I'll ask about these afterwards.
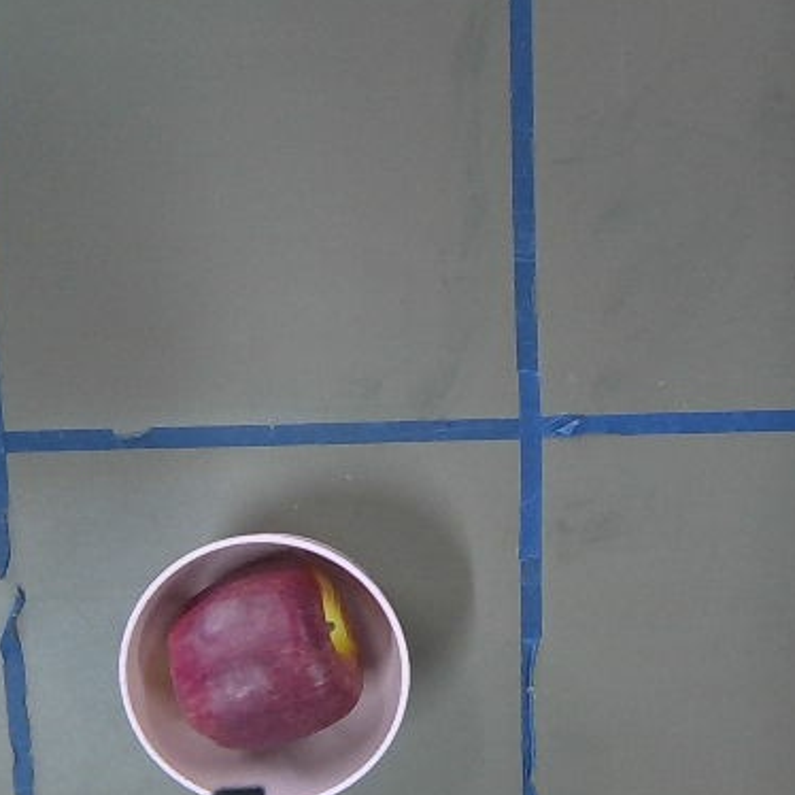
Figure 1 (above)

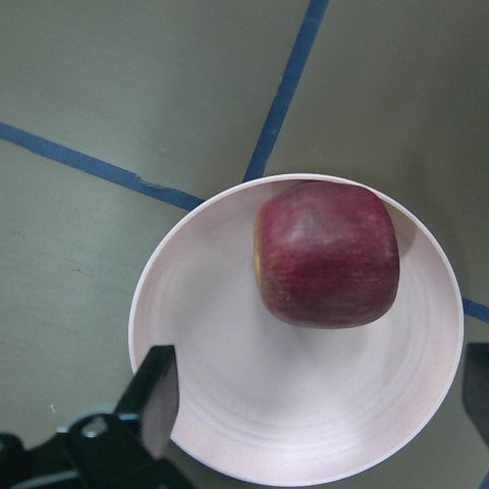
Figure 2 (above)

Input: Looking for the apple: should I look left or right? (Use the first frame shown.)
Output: left
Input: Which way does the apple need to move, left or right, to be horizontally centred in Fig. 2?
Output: left
